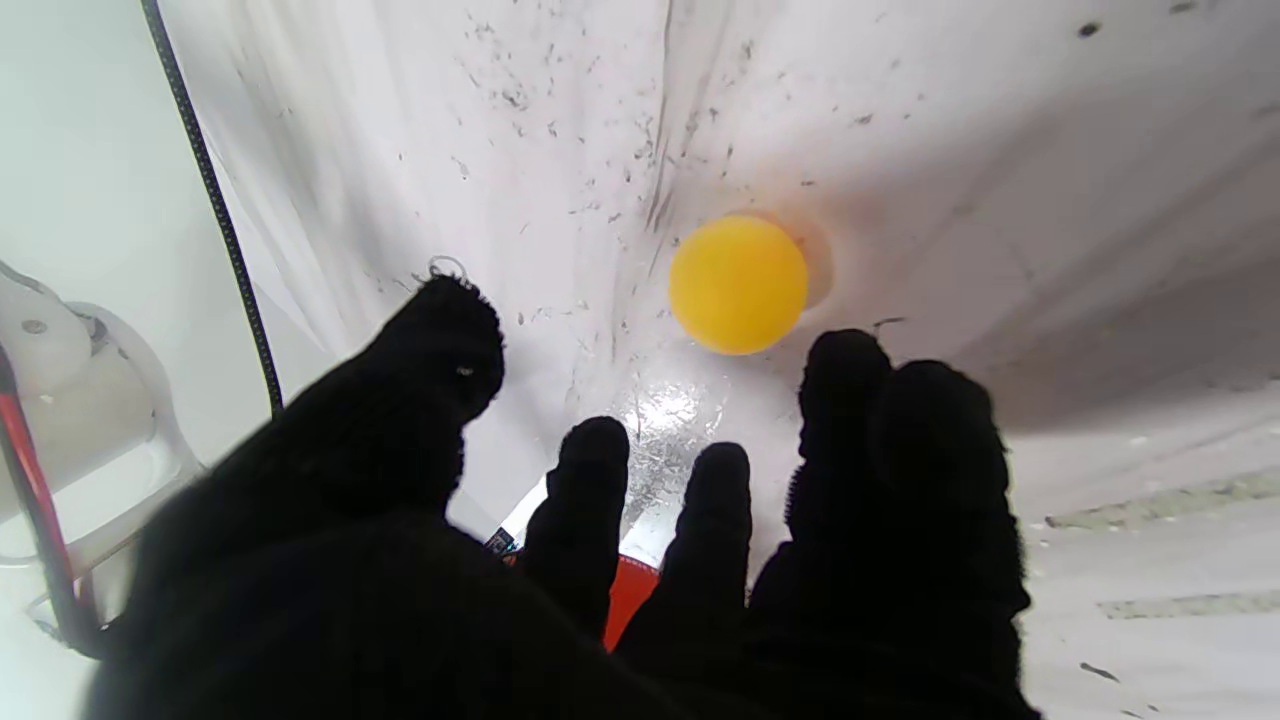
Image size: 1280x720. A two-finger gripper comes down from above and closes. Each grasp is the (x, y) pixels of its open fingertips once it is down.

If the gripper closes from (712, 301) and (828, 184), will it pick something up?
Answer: Yes

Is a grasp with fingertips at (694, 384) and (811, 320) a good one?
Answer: No

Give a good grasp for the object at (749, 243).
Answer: [[697, 185], [831, 319]]

